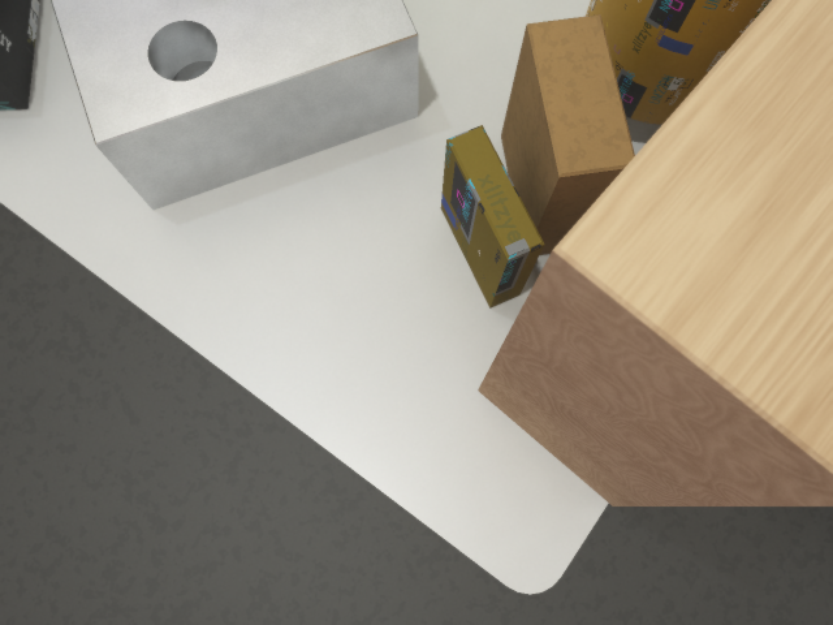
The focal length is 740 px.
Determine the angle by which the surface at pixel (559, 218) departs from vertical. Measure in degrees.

0 degrees

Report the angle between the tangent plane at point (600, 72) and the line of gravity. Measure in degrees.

90 degrees

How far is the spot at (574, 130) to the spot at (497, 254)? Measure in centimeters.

4.3 cm

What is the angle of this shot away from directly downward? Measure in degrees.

15 degrees

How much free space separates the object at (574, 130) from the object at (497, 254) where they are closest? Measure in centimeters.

0.8 cm

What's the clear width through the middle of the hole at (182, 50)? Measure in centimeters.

2.3 cm

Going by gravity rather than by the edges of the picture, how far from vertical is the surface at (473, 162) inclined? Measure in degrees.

90 degrees

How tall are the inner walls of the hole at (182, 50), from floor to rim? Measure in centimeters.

2.3 cm

